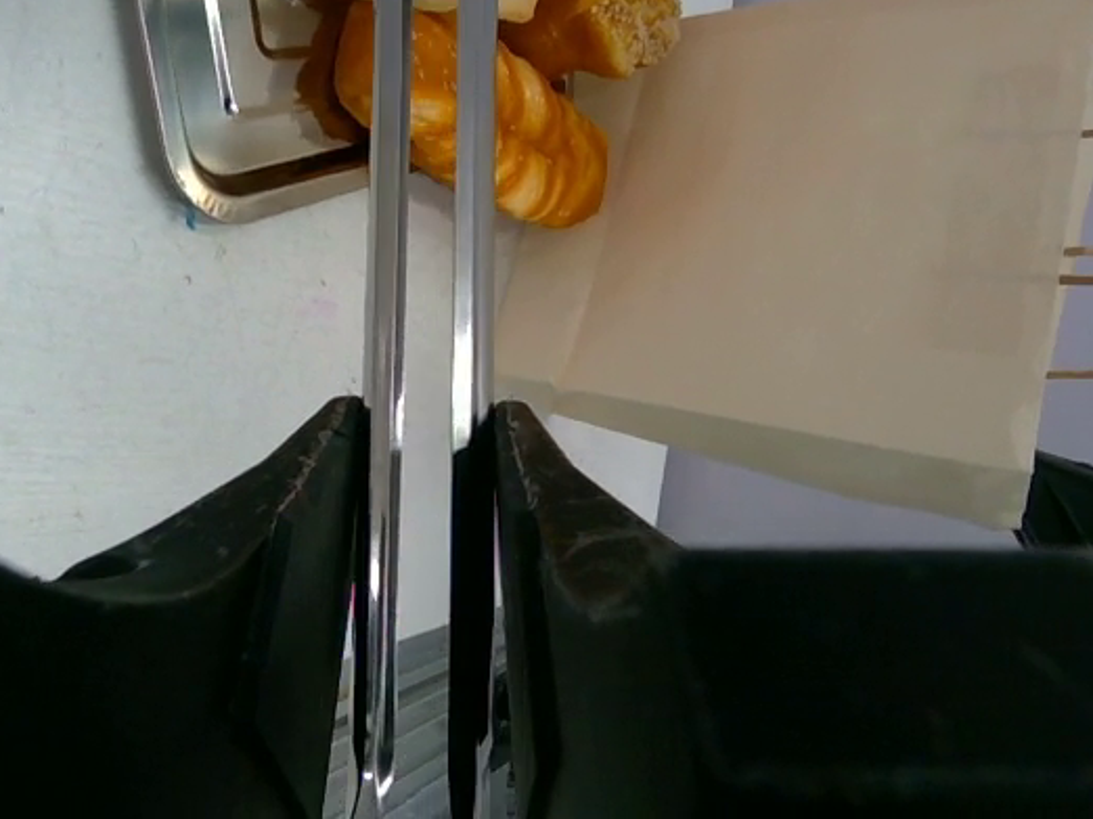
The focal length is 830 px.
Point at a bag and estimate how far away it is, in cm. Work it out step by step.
Location: (811, 294)
Opposite edges: (613, 145), (1069, 245)
Size in pixels = sqrt((1069 - 613)**2 + (245 - 145)**2) = 467 px
Physical size ~ 25.6 cm
Distance = focal length * physical size / size in pixels = 830 * 25.6 / 467 = 45.5 cm
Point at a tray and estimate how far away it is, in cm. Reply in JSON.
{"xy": [237, 7], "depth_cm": 33.9}
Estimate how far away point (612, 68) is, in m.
0.470
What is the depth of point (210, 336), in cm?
34.9
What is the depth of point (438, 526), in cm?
51.7
